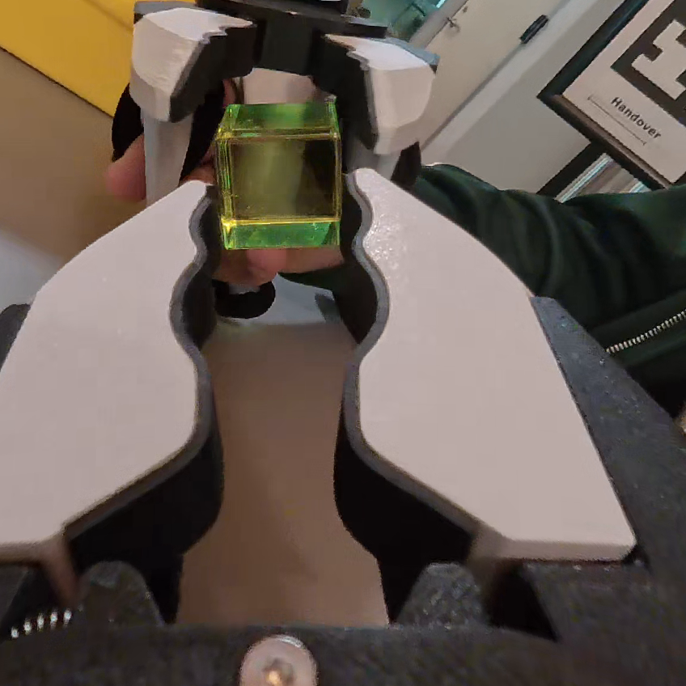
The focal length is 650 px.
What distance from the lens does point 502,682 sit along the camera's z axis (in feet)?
0.184

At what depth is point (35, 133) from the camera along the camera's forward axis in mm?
278

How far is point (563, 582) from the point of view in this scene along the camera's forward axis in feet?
0.220

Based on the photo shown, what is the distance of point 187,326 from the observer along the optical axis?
9.6 cm

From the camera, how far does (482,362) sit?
8.7 cm

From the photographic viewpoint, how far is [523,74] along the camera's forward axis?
294.8cm

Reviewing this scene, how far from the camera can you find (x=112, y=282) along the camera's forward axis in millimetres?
95

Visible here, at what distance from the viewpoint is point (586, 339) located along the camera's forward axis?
92 millimetres

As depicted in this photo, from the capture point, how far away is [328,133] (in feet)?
0.397

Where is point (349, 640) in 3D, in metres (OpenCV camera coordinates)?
(0.000, 0.023, 0.057)
